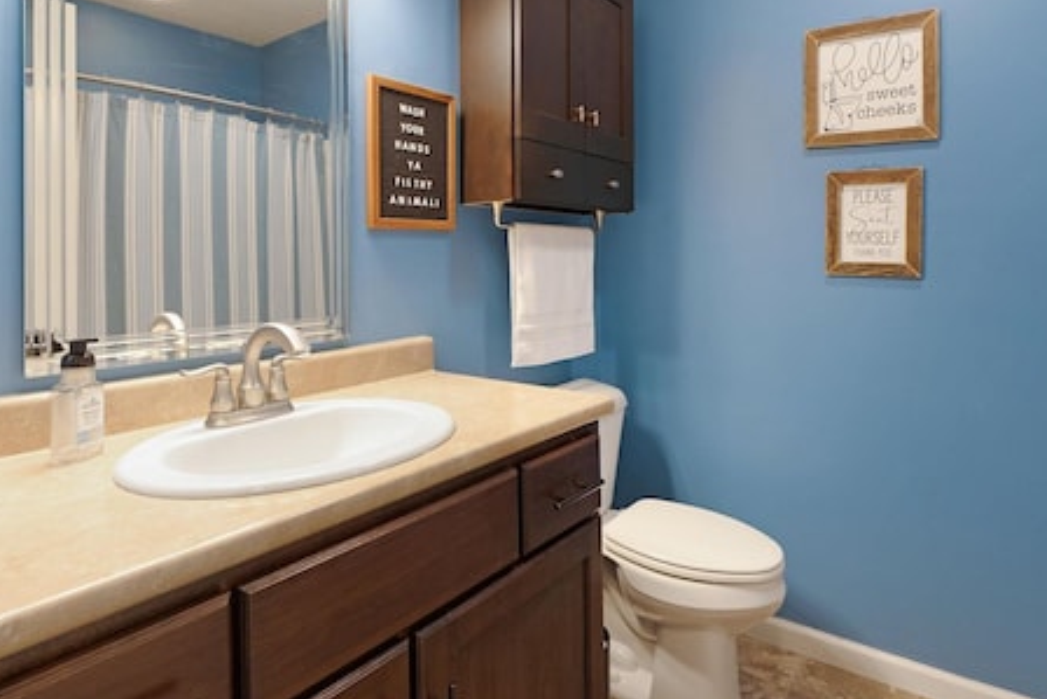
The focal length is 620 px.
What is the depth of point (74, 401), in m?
0.893
